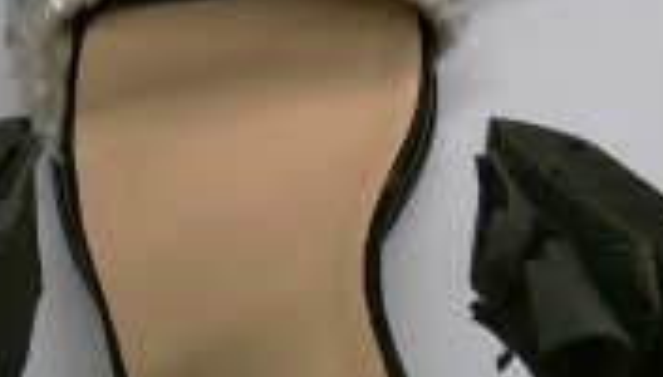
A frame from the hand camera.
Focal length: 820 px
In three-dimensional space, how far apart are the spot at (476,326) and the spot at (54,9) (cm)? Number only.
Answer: 11.0
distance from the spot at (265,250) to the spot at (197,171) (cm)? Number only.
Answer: 2.2
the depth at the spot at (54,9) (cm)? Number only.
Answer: 14.5
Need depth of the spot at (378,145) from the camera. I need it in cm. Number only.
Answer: 17.7
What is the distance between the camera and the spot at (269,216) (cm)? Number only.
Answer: 16.3
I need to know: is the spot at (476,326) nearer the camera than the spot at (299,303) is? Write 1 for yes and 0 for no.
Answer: 0
